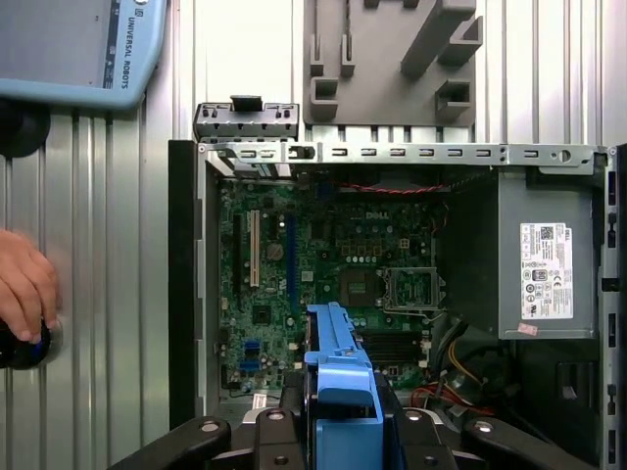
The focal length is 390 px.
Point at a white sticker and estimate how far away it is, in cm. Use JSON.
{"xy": [545, 242], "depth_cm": 31.0}
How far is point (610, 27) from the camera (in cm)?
47.4
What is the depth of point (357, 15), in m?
0.457
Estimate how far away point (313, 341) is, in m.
0.194
